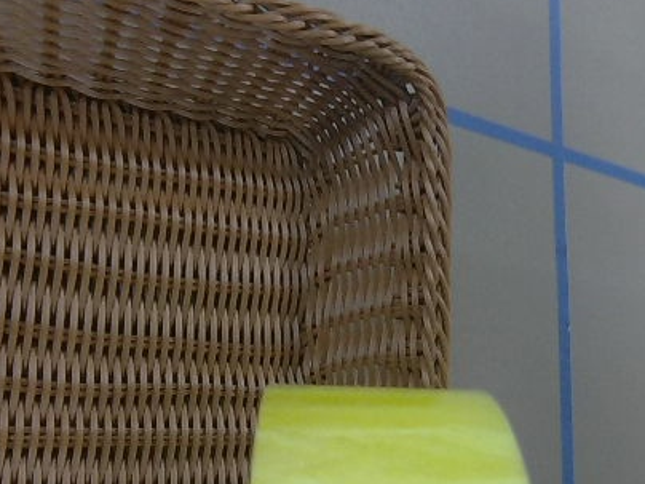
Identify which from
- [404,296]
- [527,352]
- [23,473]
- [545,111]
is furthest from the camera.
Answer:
[545,111]

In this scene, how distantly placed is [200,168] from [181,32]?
2.33 inches

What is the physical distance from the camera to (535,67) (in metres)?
0.487

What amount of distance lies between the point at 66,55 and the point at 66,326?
0.342ft

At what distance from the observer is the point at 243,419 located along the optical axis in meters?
0.313

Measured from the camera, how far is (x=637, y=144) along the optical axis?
53.7 cm

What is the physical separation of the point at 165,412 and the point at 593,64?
0.389m

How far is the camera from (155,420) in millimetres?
291

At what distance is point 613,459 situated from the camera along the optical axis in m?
0.460

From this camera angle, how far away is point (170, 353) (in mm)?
302

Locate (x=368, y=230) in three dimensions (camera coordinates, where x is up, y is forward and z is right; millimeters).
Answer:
(5, 335, 20)

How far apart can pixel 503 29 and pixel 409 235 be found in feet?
0.702

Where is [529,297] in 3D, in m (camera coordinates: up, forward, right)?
(-0.034, 0.444, 0.124)

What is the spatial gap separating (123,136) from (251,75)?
2.33 inches

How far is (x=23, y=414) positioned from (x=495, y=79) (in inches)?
13.17

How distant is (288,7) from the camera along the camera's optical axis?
301mm

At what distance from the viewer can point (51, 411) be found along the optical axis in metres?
0.271

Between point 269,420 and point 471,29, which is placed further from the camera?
point 471,29

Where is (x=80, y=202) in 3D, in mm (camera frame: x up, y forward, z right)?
(16, 293, -95)

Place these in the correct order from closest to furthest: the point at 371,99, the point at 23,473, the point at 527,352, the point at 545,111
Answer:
1. the point at 23,473
2. the point at 371,99
3. the point at 527,352
4. the point at 545,111

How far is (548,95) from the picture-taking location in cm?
49.0

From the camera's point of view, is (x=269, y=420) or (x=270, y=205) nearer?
(x=269, y=420)

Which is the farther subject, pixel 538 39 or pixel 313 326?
pixel 538 39
